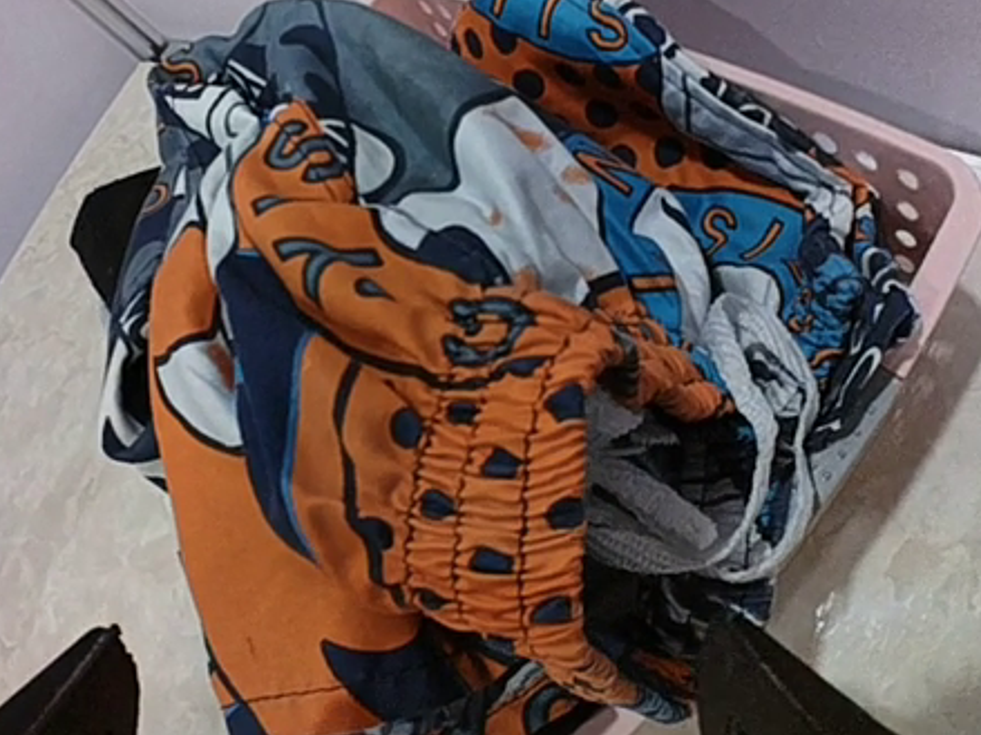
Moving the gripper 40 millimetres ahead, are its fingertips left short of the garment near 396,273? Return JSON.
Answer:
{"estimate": true}
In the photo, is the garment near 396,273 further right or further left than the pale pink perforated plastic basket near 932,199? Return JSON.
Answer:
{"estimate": "left"}
